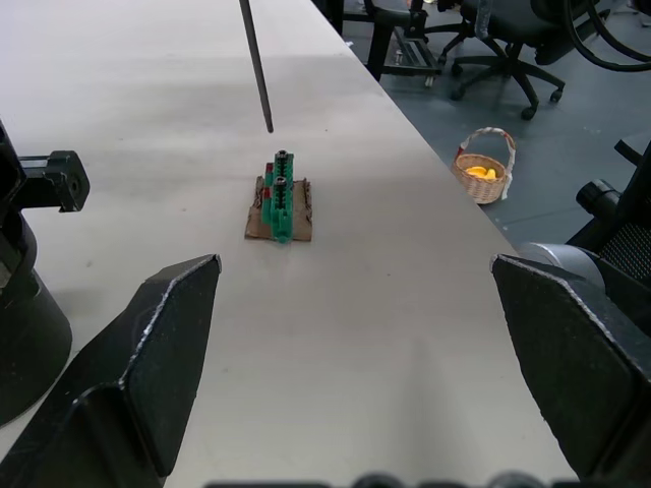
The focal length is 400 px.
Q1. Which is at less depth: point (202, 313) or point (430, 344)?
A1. Point (202, 313)

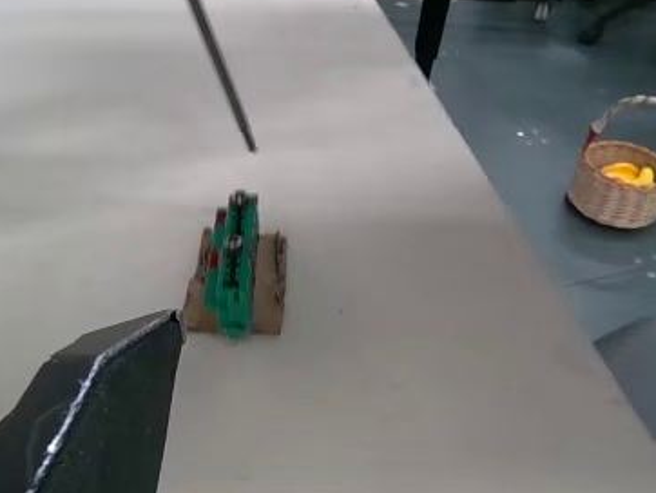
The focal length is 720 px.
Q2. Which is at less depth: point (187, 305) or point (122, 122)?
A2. Point (187, 305)

